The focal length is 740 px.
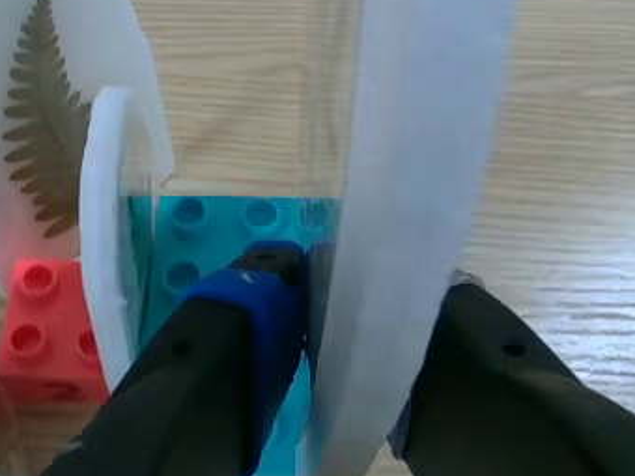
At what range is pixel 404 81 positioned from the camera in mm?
71

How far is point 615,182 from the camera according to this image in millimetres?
225

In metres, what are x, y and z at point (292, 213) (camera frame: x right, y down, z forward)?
(-0.006, -0.006, 0.172)

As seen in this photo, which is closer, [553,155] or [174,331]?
[174,331]

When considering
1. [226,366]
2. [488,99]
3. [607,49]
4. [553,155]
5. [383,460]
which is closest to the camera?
[488,99]

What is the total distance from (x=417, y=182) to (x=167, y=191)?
0.14 m

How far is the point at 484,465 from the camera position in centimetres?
11.3

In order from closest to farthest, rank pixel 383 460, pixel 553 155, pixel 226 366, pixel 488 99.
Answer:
pixel 488 99
pixel 226 366
pixel 383 460
pixel 553 155

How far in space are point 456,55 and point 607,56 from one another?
202 millimetres

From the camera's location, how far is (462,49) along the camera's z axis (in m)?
0.07

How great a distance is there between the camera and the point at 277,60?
23.4 centimetres

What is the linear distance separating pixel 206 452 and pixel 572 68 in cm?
19.1

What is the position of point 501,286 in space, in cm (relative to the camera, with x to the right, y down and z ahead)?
(5.0, 1.3, 20.5)

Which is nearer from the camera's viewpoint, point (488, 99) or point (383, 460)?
point (488, 99)

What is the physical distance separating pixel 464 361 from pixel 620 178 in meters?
0.13

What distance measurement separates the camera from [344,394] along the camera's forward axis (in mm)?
106

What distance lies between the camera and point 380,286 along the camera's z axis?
0.287ft

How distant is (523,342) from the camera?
118 millimetres

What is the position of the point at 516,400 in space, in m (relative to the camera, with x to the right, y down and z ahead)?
(0.028, 0.023, 0.104)

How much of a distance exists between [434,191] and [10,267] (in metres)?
0.12

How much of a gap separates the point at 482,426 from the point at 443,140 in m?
0.06

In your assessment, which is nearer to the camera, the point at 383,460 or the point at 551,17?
the point at 383,460

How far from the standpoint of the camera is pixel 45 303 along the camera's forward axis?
0.15 metres
